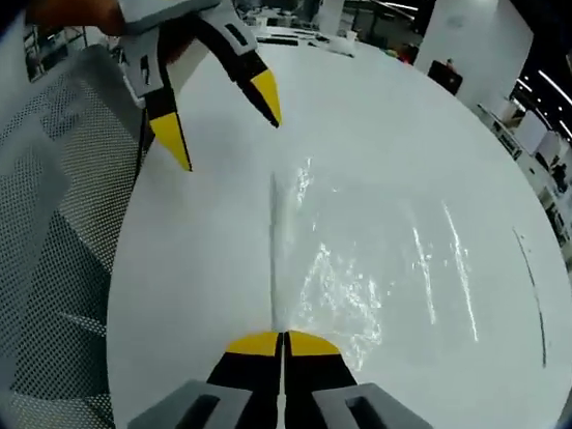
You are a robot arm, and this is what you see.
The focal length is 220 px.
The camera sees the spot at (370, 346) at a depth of 129 mm.
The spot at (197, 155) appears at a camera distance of 211 mm.
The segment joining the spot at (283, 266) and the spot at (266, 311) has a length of 36 mm.
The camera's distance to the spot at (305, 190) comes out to 203 mm.
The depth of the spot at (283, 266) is 158 mm.
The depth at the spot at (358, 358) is 124 mm.
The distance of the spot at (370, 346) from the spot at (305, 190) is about 146 mm.
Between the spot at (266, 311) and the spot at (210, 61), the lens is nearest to the spot at (266, 311).
